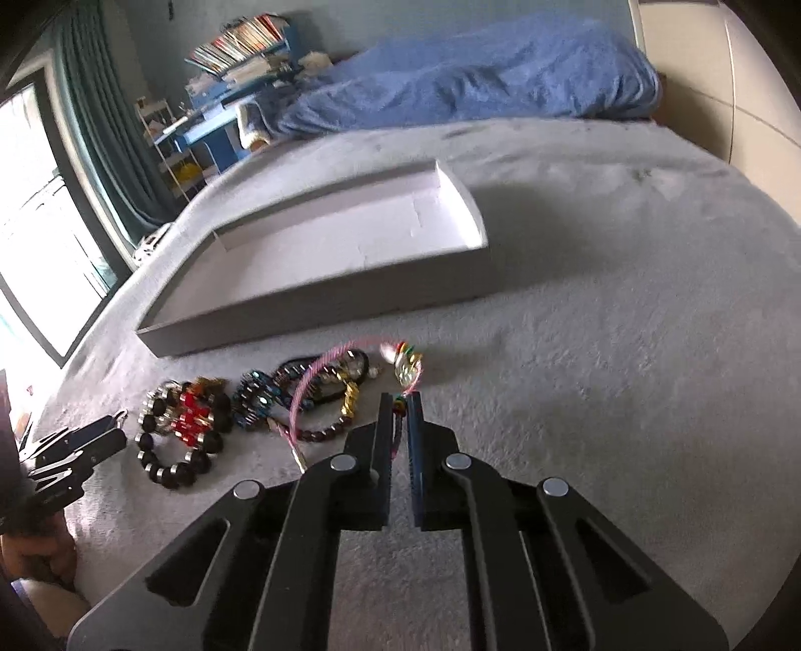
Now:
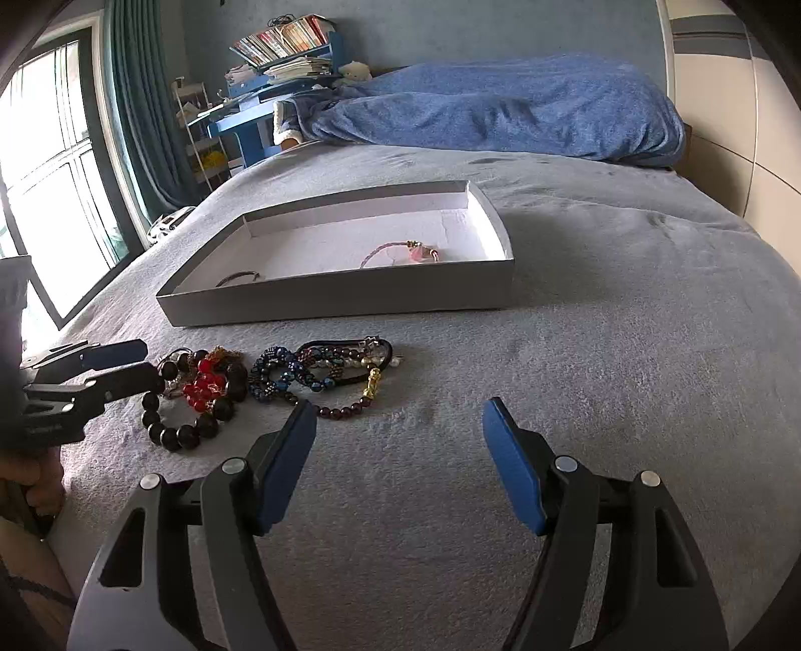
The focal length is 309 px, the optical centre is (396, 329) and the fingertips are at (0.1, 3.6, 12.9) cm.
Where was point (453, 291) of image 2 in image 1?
[430, 285]
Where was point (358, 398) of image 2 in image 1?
[338, 417]
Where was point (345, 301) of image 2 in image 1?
[319, 311]
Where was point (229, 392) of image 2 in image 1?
[214, 423]
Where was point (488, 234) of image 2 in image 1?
[463, 215]
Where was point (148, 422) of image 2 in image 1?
[146, 463]
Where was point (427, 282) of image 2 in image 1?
[403, 278]
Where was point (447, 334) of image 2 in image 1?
[426, 333]
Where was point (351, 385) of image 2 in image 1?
[331, 403]
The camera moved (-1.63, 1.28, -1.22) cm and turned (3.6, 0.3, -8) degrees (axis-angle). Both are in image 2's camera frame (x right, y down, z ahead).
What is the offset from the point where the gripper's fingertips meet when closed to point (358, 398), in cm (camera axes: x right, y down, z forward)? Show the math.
In image 1: (338, 417)
Lens distortion: small
Corrected for the turn = (338, 417) rotated by (-3.6, -0.3, 8) degrees = (322, 429)
Parallax in x = 322 - 358 = -36 px
Pixels from centre = 322 - 396 = -74 px
Depth = (focal length * move right - pixels from centre * move ahead) / parallax = (309 * (-1.63) - (-74) * (-1.22)) / (-36) = (-503.67 - 90.28) / (-36) = -593.95 / (-36) = 16.5 cm
Right of the camera = (x - centre x) * depth / focal length = (358 - 396) * 16.5 / 309 = -2.0 cm
Down from the camera = (y - centre y) * depth / focal length = (398 - 329) * 16.5 / 309 = 3.7 cm
From the fingertips = (right, down, depth) - fingertips = (-2.0, 3.7, 16.5) - (0.1, 3.6, 12.9) = (-2.1, 0.1, 3.6) cm
Between the fingers? no
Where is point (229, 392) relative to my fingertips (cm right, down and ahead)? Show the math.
In image 1: (214, 423)
Lens distortion: too large to triangulate
Depth by eye: about 16.1 cm
Right of the camera: about -9.9 cm
Down from the camera: about 3.7 cm
From the fingertips = (right, down, depth) - fingertips = (-9.9, 3.7, 16.1) - (0.1, 3.6, 12.9) = (-10.0, 0.1, 3.2) cm
Between the fingers? no
